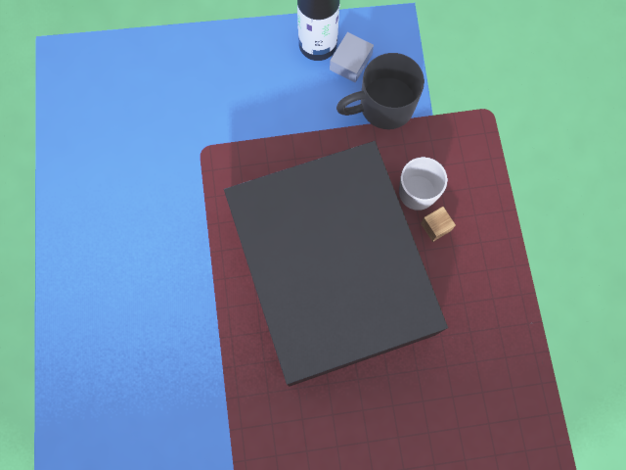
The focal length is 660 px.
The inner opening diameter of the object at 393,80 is 0.07 metres.
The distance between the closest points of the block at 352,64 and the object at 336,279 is 0.11 metres.
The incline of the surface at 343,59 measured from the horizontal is 0 degrees.
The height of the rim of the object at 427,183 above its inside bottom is 0.05 metres.
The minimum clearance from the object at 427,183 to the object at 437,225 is 0.01 metres.
